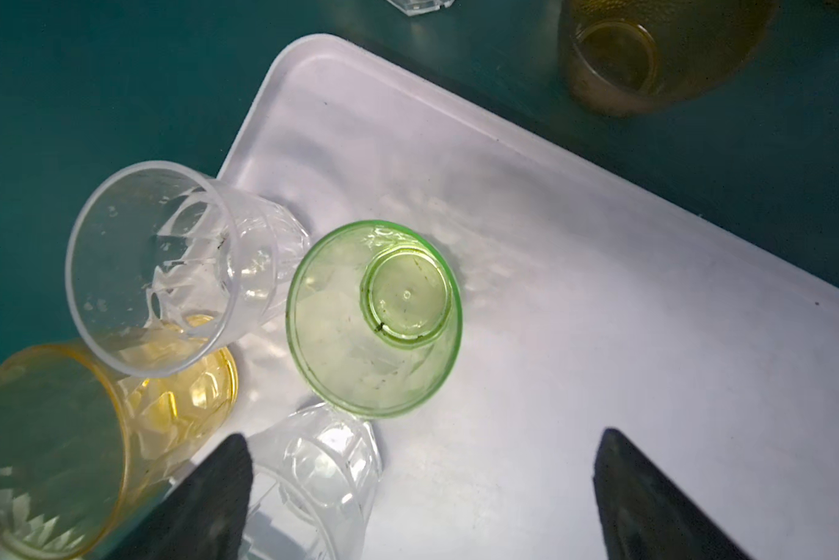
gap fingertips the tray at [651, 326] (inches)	6.9
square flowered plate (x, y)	No square flowered plate in this image
